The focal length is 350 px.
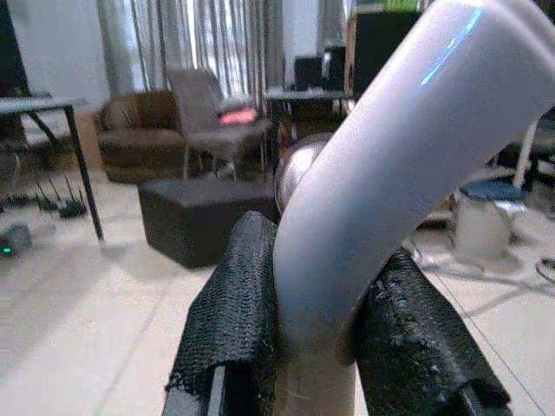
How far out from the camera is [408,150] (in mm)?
58

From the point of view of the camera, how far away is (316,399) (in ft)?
0.257

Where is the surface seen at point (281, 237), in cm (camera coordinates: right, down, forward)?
(0.1, 0.7, 6.9)

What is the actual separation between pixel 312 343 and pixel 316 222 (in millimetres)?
25

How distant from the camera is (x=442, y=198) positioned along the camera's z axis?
68 millimetres

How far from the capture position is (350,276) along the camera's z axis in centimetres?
6.4

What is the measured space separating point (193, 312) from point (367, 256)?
0.032 metres

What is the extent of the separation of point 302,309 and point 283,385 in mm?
20

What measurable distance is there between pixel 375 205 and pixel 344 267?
12mm

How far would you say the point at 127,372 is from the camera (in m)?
0.914

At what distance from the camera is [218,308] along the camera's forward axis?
57 mm

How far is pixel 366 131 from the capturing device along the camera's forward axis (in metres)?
0.060

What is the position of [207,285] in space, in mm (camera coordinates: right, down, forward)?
(-13, 15, 64)

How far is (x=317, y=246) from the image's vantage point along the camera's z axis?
0.063 metres
